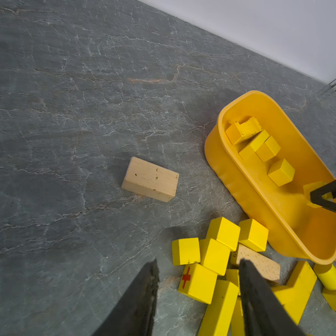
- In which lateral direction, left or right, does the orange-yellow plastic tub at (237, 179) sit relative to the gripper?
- I'm going with right.
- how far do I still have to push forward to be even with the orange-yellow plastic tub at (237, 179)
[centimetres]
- 15.6 centimetres in the pointing direction.
